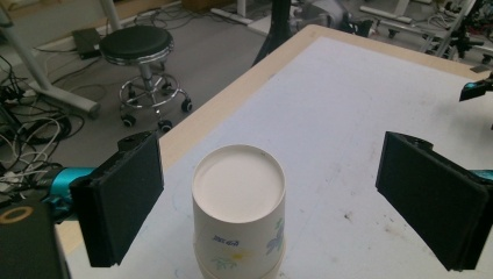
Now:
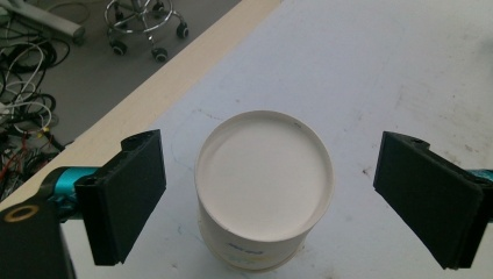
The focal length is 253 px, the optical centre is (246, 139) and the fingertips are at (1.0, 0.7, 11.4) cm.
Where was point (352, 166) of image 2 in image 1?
[335, 212]
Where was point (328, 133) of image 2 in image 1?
[312, 183]
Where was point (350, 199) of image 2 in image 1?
[334, 241]
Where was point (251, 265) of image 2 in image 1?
[235, 272]
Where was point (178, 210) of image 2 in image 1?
[176, 255]
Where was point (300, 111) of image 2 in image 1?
[286, 165]
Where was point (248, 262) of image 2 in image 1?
[231, 264]
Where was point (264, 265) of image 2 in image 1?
[246, 274]
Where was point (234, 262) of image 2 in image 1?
[220, 271]
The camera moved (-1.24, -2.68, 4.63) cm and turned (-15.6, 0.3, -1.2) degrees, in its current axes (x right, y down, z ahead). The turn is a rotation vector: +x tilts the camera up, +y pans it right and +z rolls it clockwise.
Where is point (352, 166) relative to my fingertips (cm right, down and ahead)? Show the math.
Same point in image 1: (335, 212)
Lens distortion: small
With the camera's turn undone = (335, 212) rotated by (15.6, -0.3, 1.2) degrees = (329, 143)
Shift in x = 329 - 352 = -23 px
Pixels from centre = 329 - 246 = 83 px
Depth = (focal length * move right - pixels from centre * move ahead) / shift = (253 * (-1.24) - 83 * 4.63) / (-23) = (-313.72 - 384.29) / (-23) = -698.01 / (-23) = 30.3 cm
Right of the camera = (x - centre x) * depth / focal length = (352 - 246) * 30.3 / 253 = 12.7 cm
Down from the camera = (y - centre y) * depth / focal length = (166 - 139) * 30.3 / 253 = 3.2 cm
From the fingertips = (right, down, depth) - fingertips = (12.7, 3.2, 30.3) - (1.0, 0.7, 11.4) = (11.7, 2.5, 18.9) cm
Would the fingertips close on that exact spot? no
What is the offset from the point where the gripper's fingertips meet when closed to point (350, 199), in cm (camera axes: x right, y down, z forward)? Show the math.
Same point in image 1: (334, 241)
Lens distortion: small
With the camera's turn undone = (334, 241) rotated by (15.6, -0.3, 1.2) degrees = (325, 169)
Shift in y = 169 - 199 = -30 px
Pixels from centre = 169 - 139 = 30 px
Depth = (focal length * move down - pixels from centre * move ahead) / shift = (253 * (-2.68) - 30 * 4.63) / (-30) = (-678.04 - 138.9) / (-30) = -816.94 / (-30) = 27.2 cm
Right of the camera = (x - centre x) * depth / focal length = (350 - 246) * 27.2 / 253 = 11.2 cm
Down from the camera = (y - centre y) * depth / focal length = (199 - 139) * 27.2 / 253 = 6.5 cm
From the fingertips = (right, down, depth) - fingertips = (11.2, 6.5, 27.2) - (1.0, 0.7, 11.4) = (10.2, 5.8, 15.8) cm
Would the fingertips close on that exact spot? no
